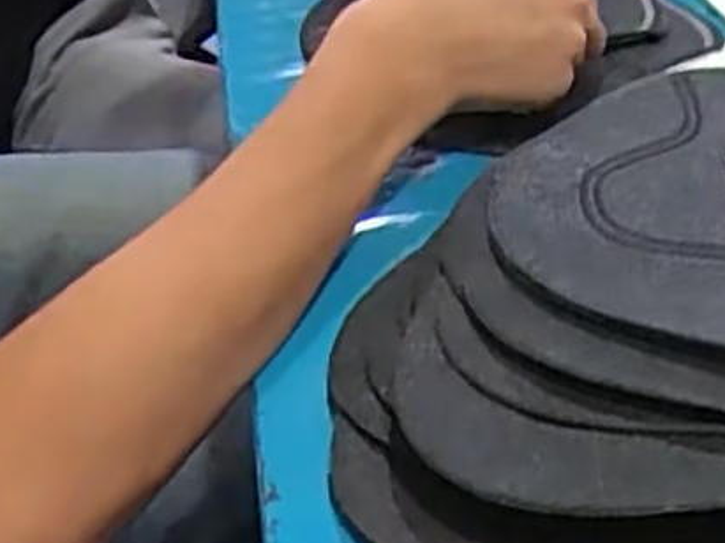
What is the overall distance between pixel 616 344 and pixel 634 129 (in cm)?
11.8

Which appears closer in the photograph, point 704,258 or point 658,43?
point 704,258

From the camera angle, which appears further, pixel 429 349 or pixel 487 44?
pixel 487 44

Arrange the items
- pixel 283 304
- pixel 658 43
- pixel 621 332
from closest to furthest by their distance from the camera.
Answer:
1. pixel 621 332
2. pixel 283 304
3. pixel 658 43

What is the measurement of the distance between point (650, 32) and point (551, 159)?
0.568 ft

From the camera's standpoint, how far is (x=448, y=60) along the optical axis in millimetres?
448

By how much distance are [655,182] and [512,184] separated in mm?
53

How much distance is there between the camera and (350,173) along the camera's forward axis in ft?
1.407

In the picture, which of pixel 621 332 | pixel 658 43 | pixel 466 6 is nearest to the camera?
pixel 621 332

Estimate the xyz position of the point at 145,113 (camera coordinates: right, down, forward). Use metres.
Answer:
(-0.167, -0.124, 0.908)

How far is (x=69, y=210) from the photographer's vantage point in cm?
67.8

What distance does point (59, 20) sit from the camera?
1.145 meters

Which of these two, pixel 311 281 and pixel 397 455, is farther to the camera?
pixel 311 281

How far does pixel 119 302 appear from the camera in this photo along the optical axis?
39.9 centimetres

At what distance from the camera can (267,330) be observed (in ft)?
1.353

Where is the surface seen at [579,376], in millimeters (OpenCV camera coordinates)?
(67, 33, 342)

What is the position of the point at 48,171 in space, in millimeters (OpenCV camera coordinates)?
(-180, -59, 688)

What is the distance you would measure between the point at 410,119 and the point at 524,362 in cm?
13.6

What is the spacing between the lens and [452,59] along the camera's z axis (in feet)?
1.472

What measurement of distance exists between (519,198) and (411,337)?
0.220ft

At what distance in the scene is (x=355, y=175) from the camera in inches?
16.96

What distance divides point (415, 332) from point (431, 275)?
3.0 cm

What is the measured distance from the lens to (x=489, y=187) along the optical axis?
16.56 inches
